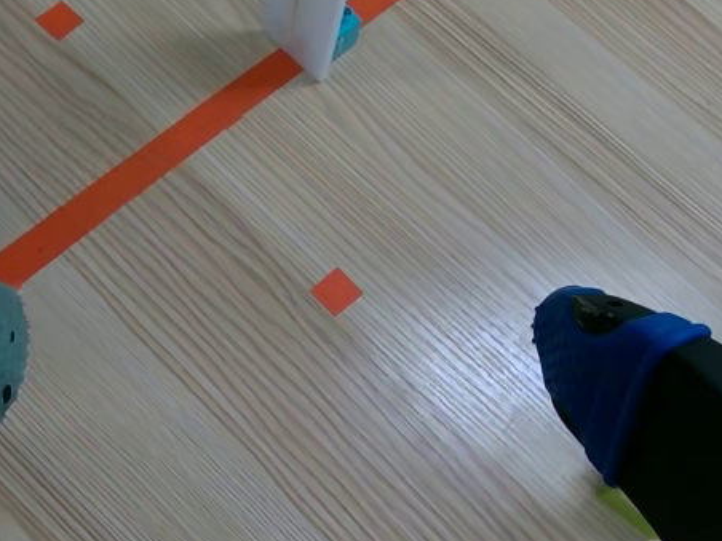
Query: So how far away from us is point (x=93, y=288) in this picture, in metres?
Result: roughly 0.30 metres
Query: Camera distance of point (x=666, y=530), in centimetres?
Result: roughly 9 centimetres
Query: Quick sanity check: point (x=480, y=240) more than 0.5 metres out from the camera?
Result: no
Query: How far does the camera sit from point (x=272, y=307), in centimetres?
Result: roughly 31 centimetres
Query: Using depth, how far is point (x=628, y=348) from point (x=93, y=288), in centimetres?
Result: roughly 27 centimetres
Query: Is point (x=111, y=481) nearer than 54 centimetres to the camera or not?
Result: yes
